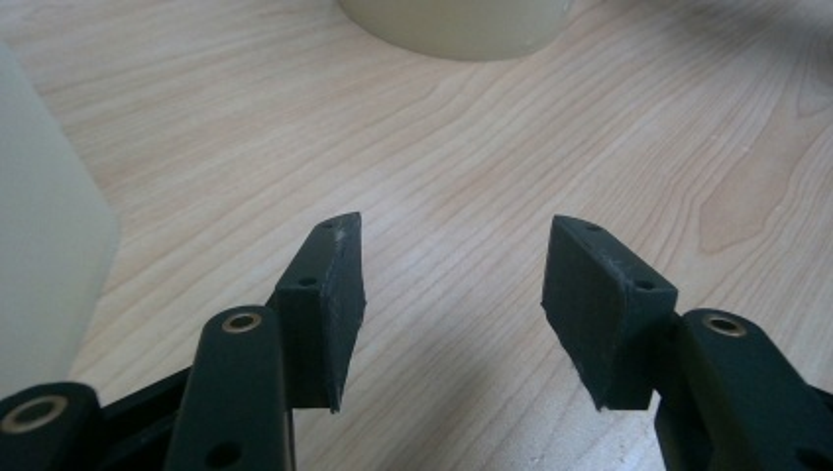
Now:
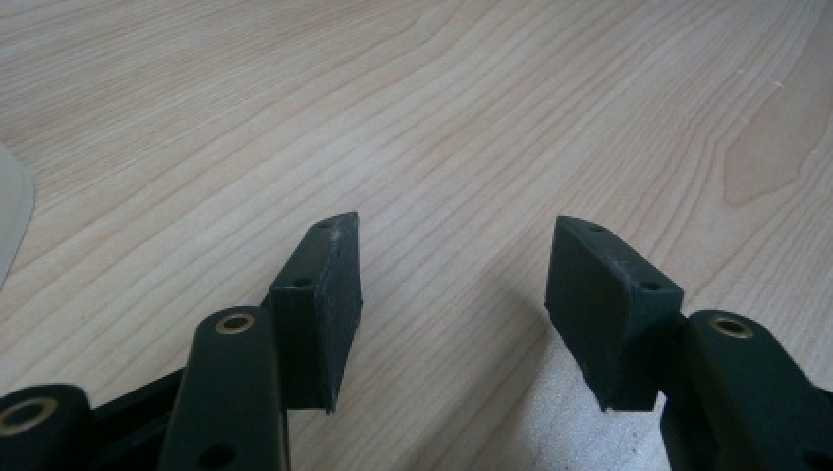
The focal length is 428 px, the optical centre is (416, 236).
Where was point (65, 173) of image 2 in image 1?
[143, 213]
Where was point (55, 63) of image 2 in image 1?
[134, 120]
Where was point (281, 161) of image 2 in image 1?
[322, 207]
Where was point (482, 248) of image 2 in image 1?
[492, 285]
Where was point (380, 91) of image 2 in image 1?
[404, 149]
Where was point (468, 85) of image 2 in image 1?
[479, 145]
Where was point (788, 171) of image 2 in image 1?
[755, 225]
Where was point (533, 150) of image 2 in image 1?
[535, 202]
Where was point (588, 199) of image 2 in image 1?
hidden
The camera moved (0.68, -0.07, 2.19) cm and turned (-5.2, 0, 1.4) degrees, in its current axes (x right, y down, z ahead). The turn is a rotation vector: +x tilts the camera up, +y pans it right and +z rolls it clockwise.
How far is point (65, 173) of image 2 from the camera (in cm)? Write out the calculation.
Match in image 1: (143, 213)
Lens distortion: small
Without the rotation = (143, 213) rotated by (5.2, 0, -1.4) degrees = (140, 181)
Shift in x = 140 - 65 = 75 px
Pixels from centre = 140 - 416 = -276 px
Depth = (focal length · move right - pixels from centre · move ahead) / shift = (428 · 0.68 - (-276) · 2.19) / 75 = (291.04 - (-604.44)) / 75 = 895.48 / 75 = 11.9 cm
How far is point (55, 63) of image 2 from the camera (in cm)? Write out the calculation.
Match in image 1: (134, 120)
Lens distortion: small
Without the rotation = (134, 120) rotated by (5.2, 0, -1.4) degrees = (123, 84)
Shift in x = 123 - 55 = 68 px
Pixels from centre = 123 - 416 = -293 px
Depth = (focal length · move right - pixels from centre · move ahead) / shift = (428 · 0.68 - (-293) · 2.19) / 68 = (291.04 - (-641.67)) / 68 = 932.71 / 68 = 13.7 cm
